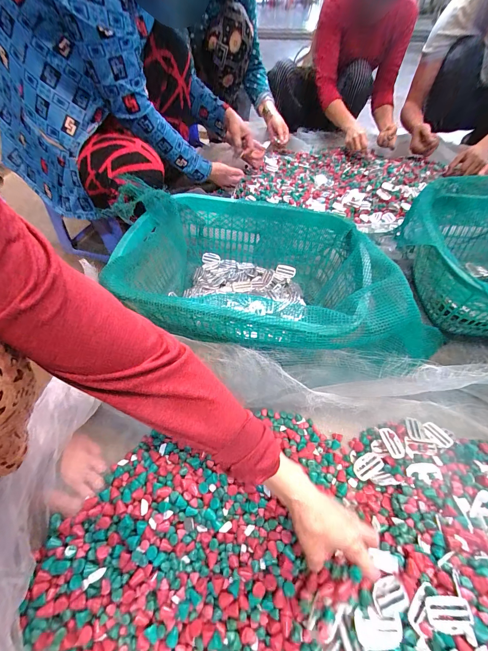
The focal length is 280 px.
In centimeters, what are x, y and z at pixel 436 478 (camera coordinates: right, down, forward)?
(27.5, 21.9, 40.0)

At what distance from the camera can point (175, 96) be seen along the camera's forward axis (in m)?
0.790

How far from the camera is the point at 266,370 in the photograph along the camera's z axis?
1.373 ft

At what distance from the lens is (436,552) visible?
0.341m

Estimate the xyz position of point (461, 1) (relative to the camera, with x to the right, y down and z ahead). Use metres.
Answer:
(0.829, -1.237, 1.068)

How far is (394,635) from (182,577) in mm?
239

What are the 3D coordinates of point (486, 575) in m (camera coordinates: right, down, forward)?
(0.268, 0.275, 0.308)

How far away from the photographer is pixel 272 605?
0.321 metres

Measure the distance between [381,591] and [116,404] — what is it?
344 mm

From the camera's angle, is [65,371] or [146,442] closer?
[65,371]

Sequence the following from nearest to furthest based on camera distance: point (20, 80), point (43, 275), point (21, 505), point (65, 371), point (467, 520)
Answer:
point (43, 275)
point (65, 371)
point (21, 505)
point (467, 520)
point (20, 80)

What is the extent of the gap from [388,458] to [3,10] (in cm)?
103.7

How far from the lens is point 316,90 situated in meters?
1.083

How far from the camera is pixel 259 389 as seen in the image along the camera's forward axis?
1.432 ft

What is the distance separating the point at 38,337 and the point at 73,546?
0.335 meters

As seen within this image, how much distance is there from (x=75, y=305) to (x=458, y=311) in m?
0.642

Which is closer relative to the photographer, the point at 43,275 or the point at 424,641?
the point at 43,275

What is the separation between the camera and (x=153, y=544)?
1.201 feet

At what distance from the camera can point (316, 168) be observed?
3.735 feet

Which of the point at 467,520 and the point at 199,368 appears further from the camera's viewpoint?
the point at 467,520

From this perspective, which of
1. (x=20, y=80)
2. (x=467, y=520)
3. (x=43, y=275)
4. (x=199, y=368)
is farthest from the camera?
(x=20, y=80)

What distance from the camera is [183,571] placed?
35.2 centimetres

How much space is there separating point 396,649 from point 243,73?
166.3 cm
